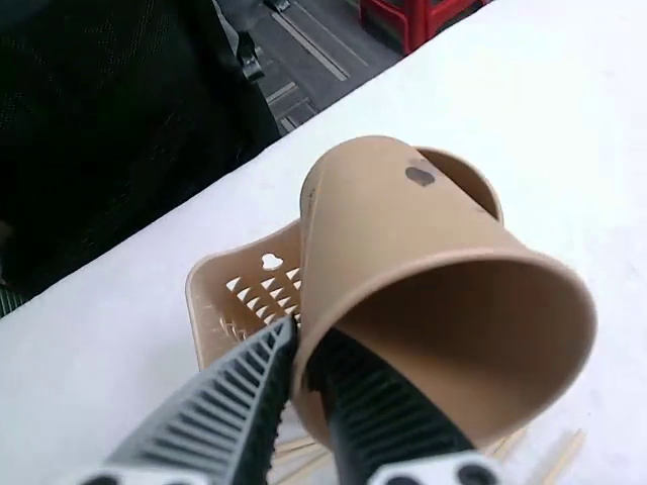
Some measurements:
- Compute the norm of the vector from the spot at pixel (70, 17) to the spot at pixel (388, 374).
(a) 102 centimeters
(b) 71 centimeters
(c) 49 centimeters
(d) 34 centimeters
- (c) 49 centimeters
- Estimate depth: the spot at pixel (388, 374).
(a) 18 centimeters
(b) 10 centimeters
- (b) 10 centimeters
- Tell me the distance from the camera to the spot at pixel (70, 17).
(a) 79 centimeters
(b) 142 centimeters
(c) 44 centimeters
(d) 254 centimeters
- (c) 44 centimeters
